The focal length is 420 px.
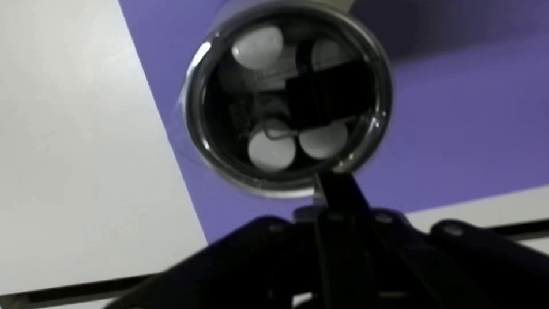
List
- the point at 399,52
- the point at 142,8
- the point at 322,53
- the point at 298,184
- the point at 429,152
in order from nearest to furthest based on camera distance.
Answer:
the point at 322,53
the point at 298,184
the point at 142,8
the point at 399,52
the point at 429,152

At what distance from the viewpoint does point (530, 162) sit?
0.31 metres

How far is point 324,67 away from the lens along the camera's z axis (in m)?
0.18

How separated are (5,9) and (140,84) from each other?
8.6 centimetres

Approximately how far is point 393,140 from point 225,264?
8.50 inches

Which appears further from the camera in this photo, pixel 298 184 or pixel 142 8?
pixel 142 8

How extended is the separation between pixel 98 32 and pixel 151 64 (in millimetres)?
35

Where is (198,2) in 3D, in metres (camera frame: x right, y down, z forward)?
(-0.045, -0.089, 0.246)

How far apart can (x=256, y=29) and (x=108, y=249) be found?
0.23 metres

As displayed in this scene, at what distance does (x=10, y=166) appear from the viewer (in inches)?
11.31

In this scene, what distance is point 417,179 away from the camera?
30.9 centimetres

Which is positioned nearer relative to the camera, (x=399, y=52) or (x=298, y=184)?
(x=298, y=184)

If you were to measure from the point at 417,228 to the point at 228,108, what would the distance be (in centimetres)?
21.1

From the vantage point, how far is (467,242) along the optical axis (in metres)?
0.12

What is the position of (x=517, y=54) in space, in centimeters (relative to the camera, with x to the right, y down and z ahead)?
(15.2, -6.3, 27.0)

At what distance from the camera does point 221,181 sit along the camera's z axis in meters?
0.30

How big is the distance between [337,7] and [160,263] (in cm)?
25.3

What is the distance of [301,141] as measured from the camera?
0.621ft

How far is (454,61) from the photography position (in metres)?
0.27

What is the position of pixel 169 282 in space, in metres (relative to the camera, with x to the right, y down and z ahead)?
(-0.024, 0.029, 0.095)

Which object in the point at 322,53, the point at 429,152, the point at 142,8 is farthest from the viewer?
the point at 429,152

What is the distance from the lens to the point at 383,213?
5.16 inches
